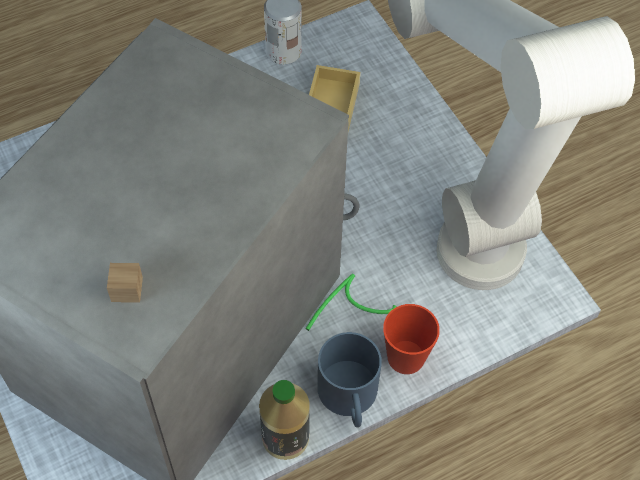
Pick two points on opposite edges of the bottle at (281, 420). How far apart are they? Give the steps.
True span ≈ 6.8 cm
Endpoints: (260, 420), (309, 420)
Span in the image = 309 − 260 = 49 px
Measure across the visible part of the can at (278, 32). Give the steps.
True span ≈ 6.4 cm
Endpoints: (265, 32), (301, 32)
Span in the image = 301 − 265 = 36 px
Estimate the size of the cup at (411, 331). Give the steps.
True span ≈ 10.7 cm
Endpoints: (411, 304), (411, 373)
Span in the image = 373 − 304 = 69 px
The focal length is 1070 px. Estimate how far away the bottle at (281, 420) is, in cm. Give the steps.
Depth = focal length × true span / span in the image = 1070 × 6.8 / 49 = 148.5 cm
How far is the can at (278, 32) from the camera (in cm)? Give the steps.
Depth = focal length × true span / span in the image = 1070 × 6.4 / 36 = 190.2 cm
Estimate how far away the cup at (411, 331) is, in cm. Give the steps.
Depth = focal length × true span / span in the image = 1070 × 10.7 / 69 = 165.9 cm
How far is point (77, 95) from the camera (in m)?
3.087
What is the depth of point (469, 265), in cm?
170.4
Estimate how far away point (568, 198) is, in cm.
292.1
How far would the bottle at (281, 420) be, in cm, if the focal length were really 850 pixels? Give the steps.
Depth = focal length × true span / span in the image = 850 × 6.8 / 49 = 118.0 cm
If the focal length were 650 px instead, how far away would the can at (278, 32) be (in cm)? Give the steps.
Depth = focal length × true span / span in the image = 650 × 6.4 / 36 = 115.6 cm
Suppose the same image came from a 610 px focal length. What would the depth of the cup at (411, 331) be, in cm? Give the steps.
Depth = focal length × true span / span in the image = 610 × 10.7 / 69 = 94.6 cm
